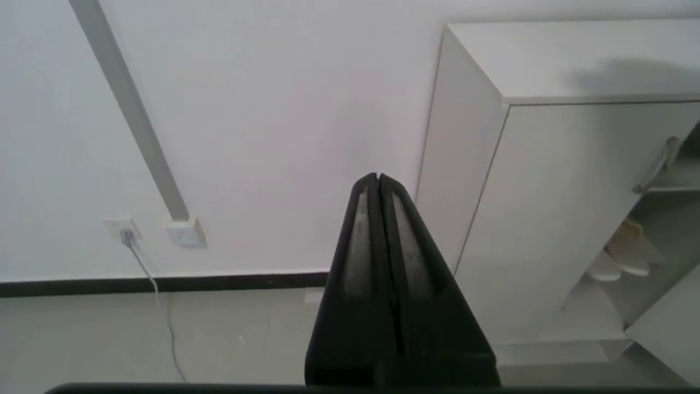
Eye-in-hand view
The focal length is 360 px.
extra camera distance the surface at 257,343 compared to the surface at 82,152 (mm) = 235
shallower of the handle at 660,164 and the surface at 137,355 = handle at 660,164
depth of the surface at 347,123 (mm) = 719
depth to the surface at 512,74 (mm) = 431
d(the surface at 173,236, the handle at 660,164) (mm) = 947
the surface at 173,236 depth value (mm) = 890
